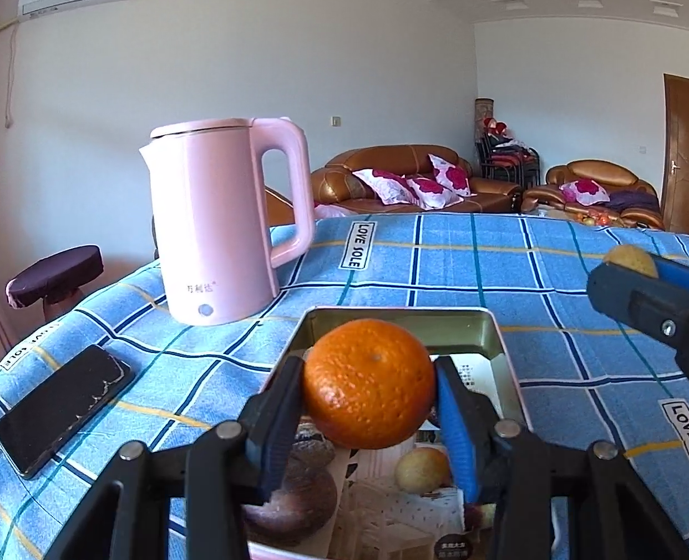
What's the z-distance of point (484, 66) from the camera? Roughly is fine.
369 centimeters
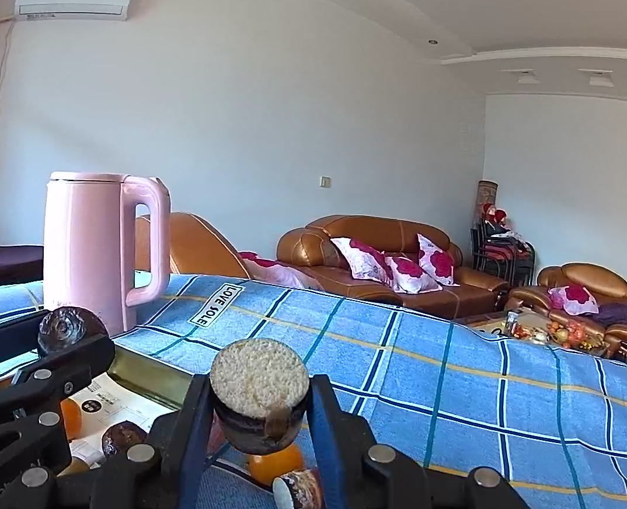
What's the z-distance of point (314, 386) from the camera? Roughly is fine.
11 centimeters
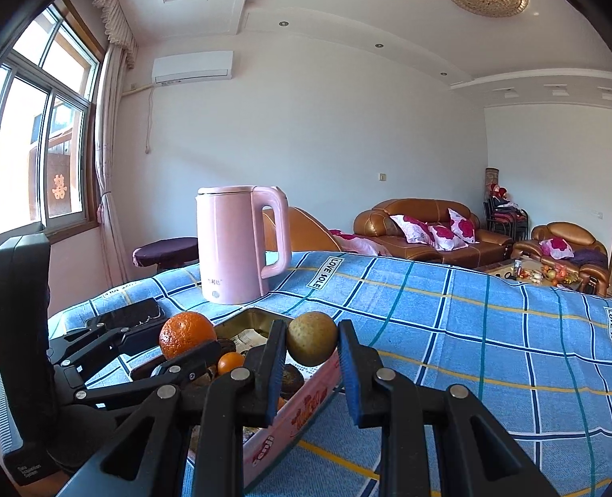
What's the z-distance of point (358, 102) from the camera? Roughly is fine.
244 centimeters
